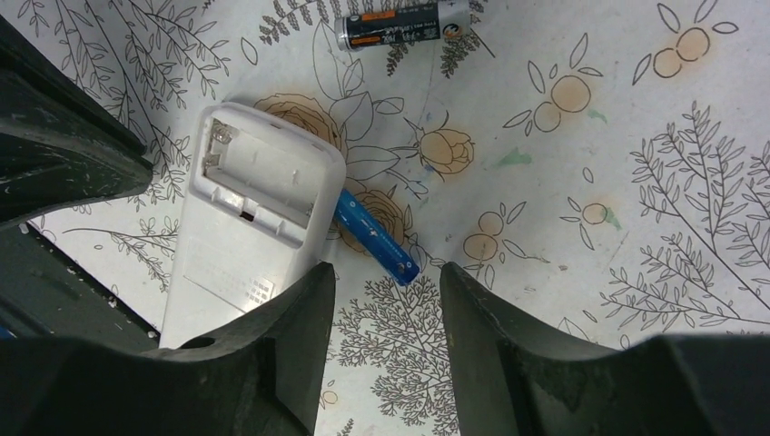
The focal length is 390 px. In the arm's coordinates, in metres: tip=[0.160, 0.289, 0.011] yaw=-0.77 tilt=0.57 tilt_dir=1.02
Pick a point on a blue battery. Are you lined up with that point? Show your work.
Blue battery: at (377, 238)
Where the gripper would land: (386, 270)
Offset right in the picture ~ -0.003 m
Offset up in the picture ~ 0.013 m
Picture right, in the arm's axes = (cos(yaw), sin(yaw)) = (cos(-0.77), sin(-0.77)) = (0.718, -0.696)
Picture up, in the arm's axes = (-sin(yaw), cos(yaw)) = (0.696, 0.718)
Move = offset right * picture right + offset up * picture up = -0.003 * (0.718, -0.696) + 0.013 * (0.696, 0.718) = (0.007, 0.011) m
Goal = tip + move = (0.160, 0.289) + (0.007, 0.011) = (0.167, 0.300) m
Distance to move = sqrt(0.007**2 + 0.011**2) = 0.013 m
Lined up (within 0.02 m)? 0.013 < 0.02, so yes
